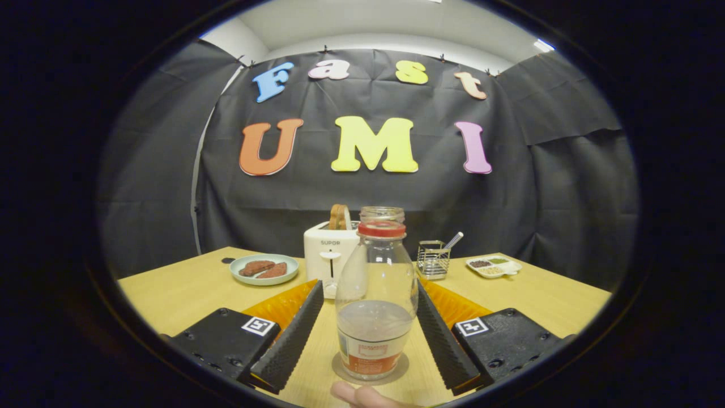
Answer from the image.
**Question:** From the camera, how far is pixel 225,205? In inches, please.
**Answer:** About 26.0in.

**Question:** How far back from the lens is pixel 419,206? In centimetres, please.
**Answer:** About 68.4cm.

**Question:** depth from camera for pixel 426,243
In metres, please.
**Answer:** About 0.526m.

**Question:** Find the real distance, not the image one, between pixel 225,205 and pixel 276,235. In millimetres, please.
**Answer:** About 318mm.

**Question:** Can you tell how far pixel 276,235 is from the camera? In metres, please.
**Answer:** About 0.664m.

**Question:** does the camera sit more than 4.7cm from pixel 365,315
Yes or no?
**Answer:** Yes.

